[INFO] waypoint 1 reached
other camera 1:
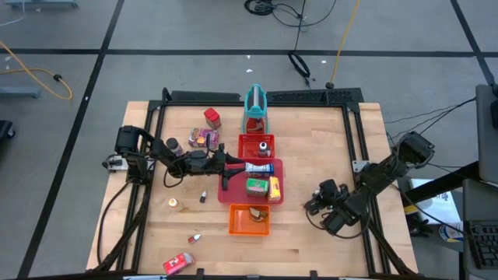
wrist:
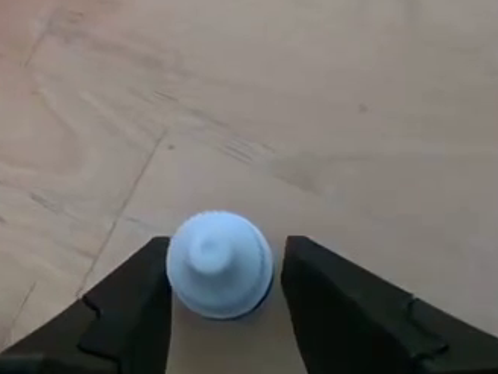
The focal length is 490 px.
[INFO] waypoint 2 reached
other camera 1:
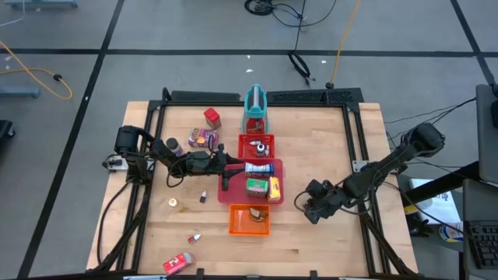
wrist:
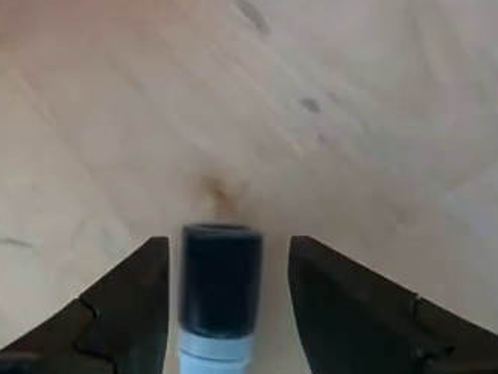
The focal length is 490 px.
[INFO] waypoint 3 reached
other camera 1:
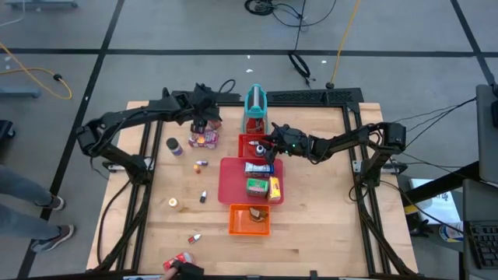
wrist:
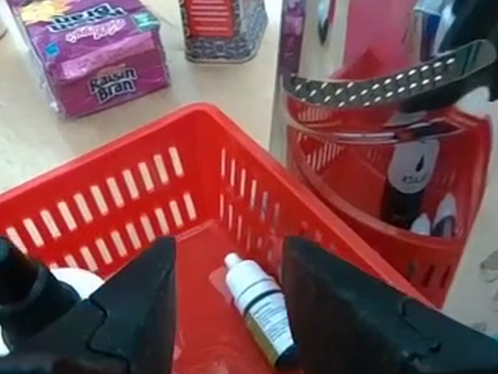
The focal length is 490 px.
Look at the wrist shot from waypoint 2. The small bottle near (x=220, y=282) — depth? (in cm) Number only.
10.7
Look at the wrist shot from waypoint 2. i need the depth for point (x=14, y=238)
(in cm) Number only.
14.0
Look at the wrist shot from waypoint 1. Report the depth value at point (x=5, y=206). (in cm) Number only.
11.3
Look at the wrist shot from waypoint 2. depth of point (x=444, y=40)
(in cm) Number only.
11.9
